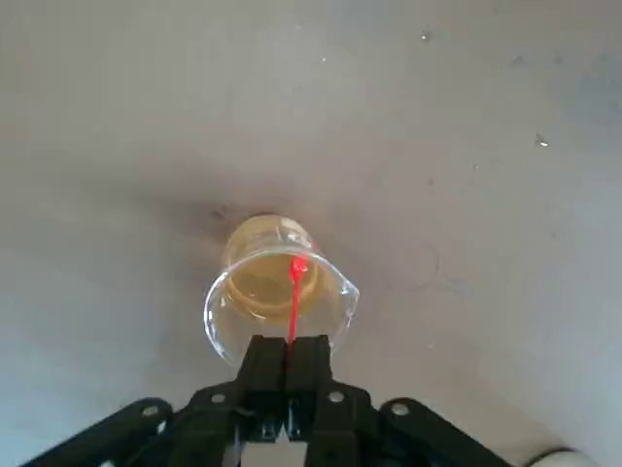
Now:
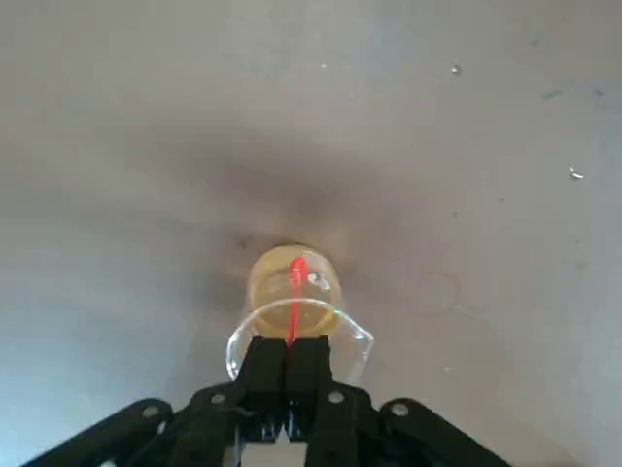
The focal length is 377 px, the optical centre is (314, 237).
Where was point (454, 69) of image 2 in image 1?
[423, 36]
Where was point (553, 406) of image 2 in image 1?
[535, 383]
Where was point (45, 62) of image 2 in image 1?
out of view
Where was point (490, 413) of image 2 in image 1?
[475, 395]
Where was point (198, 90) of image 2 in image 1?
[169, 51]
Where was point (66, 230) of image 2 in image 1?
[21, 203]
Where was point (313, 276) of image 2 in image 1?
[293, 237]
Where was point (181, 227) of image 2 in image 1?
[150, 198]
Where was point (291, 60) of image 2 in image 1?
[264, 22]
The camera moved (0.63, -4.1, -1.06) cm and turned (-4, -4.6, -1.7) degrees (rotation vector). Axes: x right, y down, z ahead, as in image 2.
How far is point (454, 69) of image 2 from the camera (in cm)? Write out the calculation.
Match in image 1: (423, 36)
Lens distortion: small
Corrected for the turn = (423, 36) rotated by (4, 4.6, 1.7) degrees = (469, -2)
Disparity in y = -2 - 69 = -71 px
Pixels from centre = -2 - 237 = -239 px
Depth = (focal length * move down - pixels from centre * move ahead) / disparity = (377 * (-4.1) - (-239) * (-1.06)) / (-71) = (-1545.7 - 253.34) / (-71) = -1799.04 / (-71) = 25.3 cm
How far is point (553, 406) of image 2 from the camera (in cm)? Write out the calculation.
Match in image 1: (535, 383)
Lens distortion: small
Corrected for the turn = (535, 383) rotated by (4, 4.6, 1.7) degrees = (567, 367)
Disparity in y = 367 - 406 = -39 px
Pixels from centre = 367 - 237 = 130 px
Depth = (focal length * move down - pixels from centre * move ahead) / disparity = (377 * (-4.1) - 130 * (-1.06)) / (-39) = (-1545.7 - (-137.8)) / (-39) = -1407.9 / (-39) = 36.1 cm
